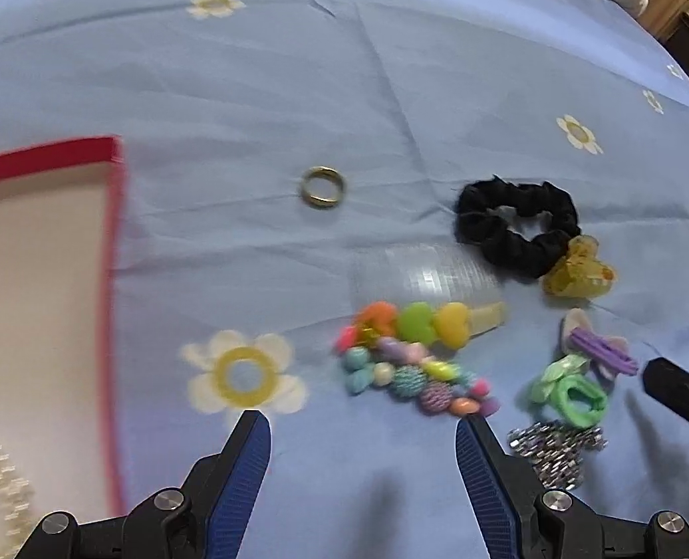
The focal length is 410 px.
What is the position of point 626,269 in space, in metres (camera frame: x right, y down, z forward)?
(0.203, -0.012, 0.247)

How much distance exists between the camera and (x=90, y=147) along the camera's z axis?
171mm

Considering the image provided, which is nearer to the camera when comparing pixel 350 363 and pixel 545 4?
pixel 350 363

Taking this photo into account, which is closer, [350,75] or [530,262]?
[530,262]

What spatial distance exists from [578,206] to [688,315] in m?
0.134

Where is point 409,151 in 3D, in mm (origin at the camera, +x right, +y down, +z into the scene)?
(39, -79, 239)

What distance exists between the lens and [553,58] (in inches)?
14.99

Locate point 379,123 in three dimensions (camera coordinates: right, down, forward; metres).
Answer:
(0.021, -0.099, 0.245)

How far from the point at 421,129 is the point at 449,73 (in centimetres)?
8.9

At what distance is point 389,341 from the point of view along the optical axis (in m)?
0.169

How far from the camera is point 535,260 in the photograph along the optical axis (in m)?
0.208

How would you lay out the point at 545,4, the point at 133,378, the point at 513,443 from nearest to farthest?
the point at 133,378, the point at 513,443, the point at 545,4

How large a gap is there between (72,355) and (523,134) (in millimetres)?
322

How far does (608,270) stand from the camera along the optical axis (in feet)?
0.681

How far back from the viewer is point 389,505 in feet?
0.475

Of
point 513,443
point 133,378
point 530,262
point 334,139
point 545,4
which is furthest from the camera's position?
point 545,4

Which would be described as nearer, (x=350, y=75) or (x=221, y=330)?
(x=221, y=330)

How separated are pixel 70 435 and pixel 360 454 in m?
0.120

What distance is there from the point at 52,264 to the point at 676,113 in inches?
31.05

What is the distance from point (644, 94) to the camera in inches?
17.54

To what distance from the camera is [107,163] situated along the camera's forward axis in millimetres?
181

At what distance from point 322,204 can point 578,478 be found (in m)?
0.193

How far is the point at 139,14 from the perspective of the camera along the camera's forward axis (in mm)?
256
